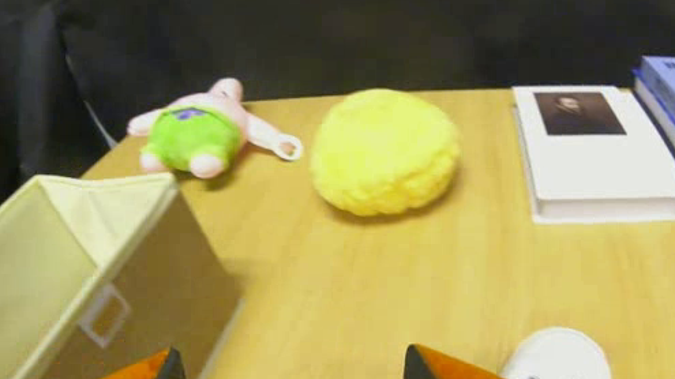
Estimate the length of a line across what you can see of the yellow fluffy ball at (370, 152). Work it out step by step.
Real size ≈ 15.1 cm
Opposite edges: (310, 152), (460, 152)
Size in pixels = 460 − 310 = 150 px
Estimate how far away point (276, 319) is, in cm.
37.8
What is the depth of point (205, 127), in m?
0.58
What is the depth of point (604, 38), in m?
0.57
